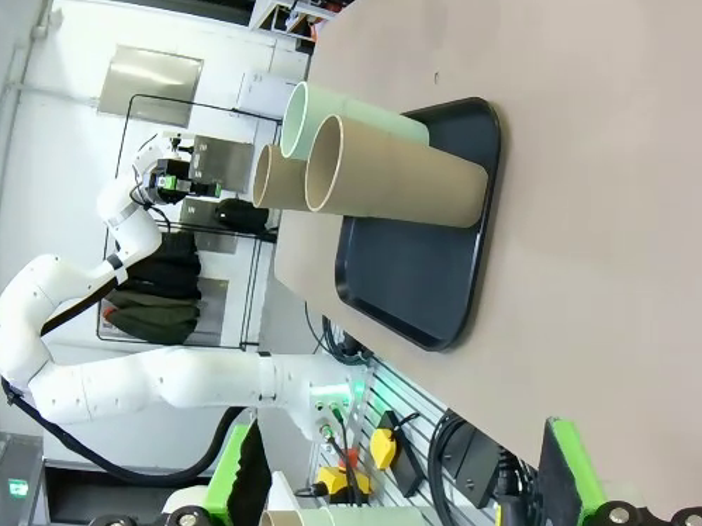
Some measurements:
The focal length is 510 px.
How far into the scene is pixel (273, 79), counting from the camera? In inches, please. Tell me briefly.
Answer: 156.9 inches, roughly.
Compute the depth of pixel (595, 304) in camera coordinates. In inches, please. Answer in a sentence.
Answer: I'd say 13.4 inches.
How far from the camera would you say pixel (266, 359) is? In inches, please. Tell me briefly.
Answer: 38.9 inches, roughly.
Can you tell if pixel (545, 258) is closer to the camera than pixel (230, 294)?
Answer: Yes.
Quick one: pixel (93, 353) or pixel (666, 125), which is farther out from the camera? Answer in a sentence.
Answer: Pixel (93, 353) is the farther one.
